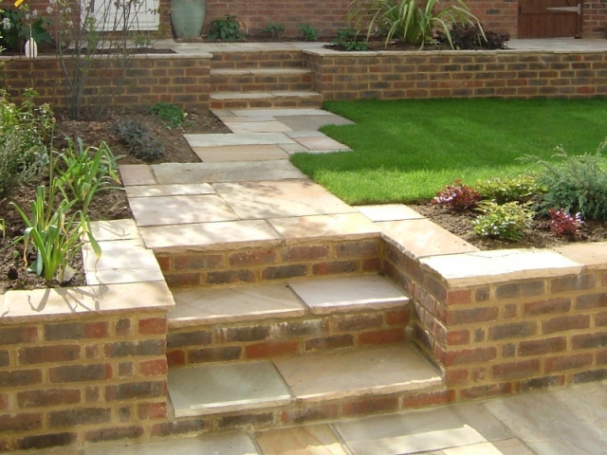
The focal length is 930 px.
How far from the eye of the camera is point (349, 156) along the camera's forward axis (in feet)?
19.9

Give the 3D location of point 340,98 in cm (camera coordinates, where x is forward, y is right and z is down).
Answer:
(870, 35, -121)

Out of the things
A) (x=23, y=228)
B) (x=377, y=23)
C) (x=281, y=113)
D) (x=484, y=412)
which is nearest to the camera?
(x=484, y=412)

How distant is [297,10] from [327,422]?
320 inches

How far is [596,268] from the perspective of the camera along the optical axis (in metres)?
3.87

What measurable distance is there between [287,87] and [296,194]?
3970 millimetres

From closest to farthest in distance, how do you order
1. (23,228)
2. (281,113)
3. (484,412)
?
1. (484,412)
2. (23,228)
3. (281,113)

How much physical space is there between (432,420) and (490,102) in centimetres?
557

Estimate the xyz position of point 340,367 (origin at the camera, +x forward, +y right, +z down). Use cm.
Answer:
(387, 16, 58)

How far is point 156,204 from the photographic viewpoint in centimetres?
493

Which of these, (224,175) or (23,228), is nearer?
(23,228)

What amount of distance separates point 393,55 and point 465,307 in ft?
17.8

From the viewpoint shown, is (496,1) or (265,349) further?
(496,1)

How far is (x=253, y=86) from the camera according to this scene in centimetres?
886

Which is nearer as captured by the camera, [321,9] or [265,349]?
[265,349]

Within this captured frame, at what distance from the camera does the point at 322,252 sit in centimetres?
431

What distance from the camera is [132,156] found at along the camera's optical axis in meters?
6.13

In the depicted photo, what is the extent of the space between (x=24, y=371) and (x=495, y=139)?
175 inches

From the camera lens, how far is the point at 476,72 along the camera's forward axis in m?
8.99

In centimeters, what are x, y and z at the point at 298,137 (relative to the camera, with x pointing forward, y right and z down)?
(693, -4, -67)

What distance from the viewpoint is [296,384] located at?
369 centimetres

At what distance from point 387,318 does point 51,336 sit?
1484 mm

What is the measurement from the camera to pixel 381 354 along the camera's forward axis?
158 inches
